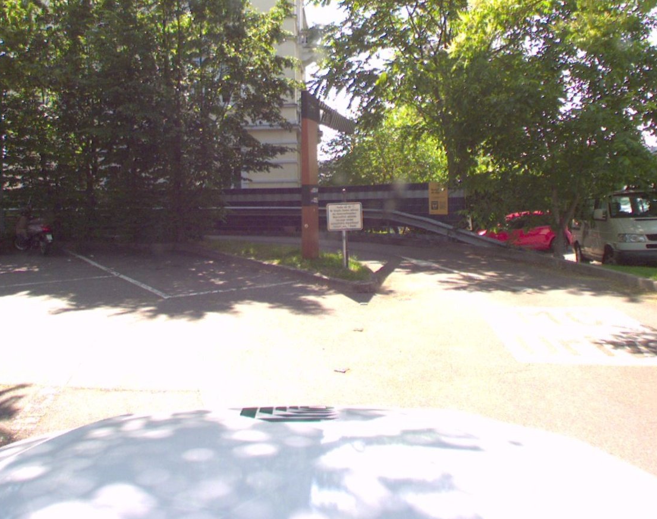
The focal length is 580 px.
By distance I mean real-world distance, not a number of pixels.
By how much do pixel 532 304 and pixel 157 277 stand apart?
20.4 ft

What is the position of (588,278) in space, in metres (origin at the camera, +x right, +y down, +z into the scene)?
(4.16, 0.25, 9.88)

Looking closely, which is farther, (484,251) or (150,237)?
(150,237)

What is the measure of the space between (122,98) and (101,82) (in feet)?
2.69

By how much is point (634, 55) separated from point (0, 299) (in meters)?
12.7

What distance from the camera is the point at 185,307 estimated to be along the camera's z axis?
7.86 metres

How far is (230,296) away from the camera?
342 inches

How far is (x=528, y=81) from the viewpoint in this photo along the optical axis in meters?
11.8

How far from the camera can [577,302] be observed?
26.4 ft

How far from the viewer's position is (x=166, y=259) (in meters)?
12.7

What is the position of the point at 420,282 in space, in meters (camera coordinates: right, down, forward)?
(1.48, 0.32, 9.86)

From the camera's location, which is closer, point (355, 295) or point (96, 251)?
point (355, 295)

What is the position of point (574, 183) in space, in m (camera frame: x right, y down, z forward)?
(5.06, -1.61, 12.41)

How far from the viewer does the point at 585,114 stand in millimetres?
11338

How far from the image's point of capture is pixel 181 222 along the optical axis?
1418cm

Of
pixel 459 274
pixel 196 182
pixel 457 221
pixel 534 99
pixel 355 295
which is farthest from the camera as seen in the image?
pixel 457 221

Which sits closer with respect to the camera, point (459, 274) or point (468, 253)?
point (459, 274)

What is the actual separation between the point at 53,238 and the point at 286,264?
5.97 m

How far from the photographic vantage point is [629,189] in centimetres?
1329

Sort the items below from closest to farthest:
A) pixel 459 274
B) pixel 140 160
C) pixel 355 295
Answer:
pixel 355 295 → pixel 459 274 → pixel 140 160

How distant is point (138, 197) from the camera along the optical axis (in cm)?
1437

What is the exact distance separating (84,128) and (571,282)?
11024 mm

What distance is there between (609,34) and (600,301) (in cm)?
556
